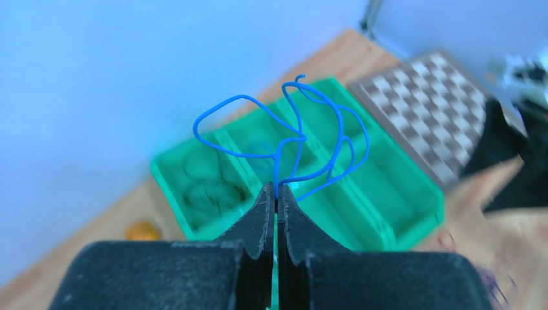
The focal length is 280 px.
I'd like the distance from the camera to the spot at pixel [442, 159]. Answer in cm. approx. 51.8 cm
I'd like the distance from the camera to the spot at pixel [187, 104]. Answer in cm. approx. 46.4 cm
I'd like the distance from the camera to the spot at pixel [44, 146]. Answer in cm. approx. 32.6 cm
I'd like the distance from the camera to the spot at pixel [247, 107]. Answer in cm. approx. 58.9 cm
